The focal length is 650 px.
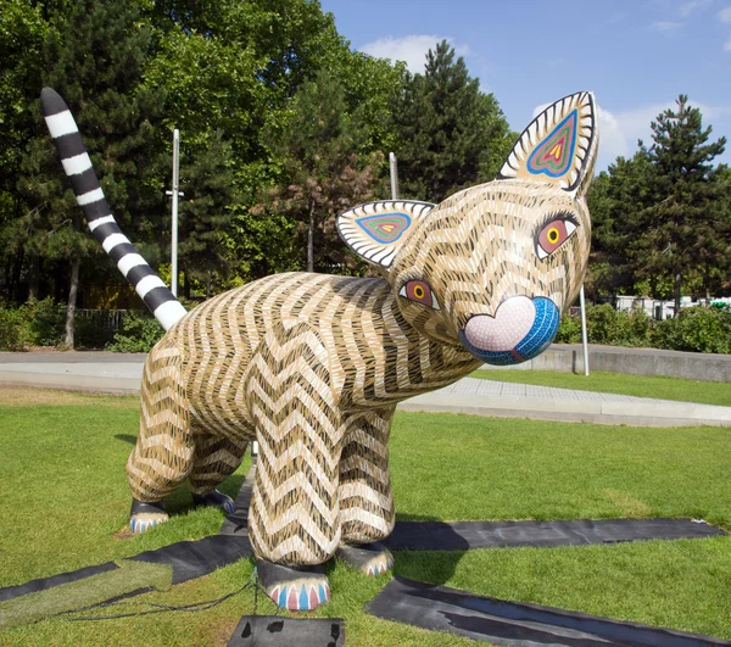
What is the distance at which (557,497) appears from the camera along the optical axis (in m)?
5.29

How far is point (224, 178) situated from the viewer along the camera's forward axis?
20391 millimetres

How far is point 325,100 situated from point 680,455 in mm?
17563

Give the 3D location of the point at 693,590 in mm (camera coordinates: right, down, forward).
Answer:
(1777, 1444, 3516)

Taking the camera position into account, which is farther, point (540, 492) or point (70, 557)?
point (540, 492)

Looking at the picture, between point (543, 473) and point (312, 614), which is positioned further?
point (543, 473)

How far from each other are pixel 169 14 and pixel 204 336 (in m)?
25.1

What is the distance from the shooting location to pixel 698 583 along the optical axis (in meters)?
3.62

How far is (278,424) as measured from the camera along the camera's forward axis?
2.94m

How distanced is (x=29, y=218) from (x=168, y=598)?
1702cm

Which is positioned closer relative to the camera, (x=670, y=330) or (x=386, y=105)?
(x=670, y=330)

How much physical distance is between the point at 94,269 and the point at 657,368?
1909 centimetres

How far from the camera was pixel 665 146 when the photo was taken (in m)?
29.5

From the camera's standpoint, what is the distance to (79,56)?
672 inches

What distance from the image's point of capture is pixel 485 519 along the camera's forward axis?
473 centimetres

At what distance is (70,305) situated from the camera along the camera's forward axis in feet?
61.7

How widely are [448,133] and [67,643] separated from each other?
81.0ft

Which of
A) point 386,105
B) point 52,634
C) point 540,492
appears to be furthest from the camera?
point 386,105

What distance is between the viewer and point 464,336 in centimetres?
235

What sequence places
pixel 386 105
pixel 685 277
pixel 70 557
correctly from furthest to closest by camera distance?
1. pixel 685 277
2. pixel 386 105
3. pixel 70 557

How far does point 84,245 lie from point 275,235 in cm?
839

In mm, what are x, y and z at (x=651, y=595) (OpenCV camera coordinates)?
(1512, 1438, 3438)

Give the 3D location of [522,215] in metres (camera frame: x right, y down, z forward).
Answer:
(0.57, -0.39, 2.37)
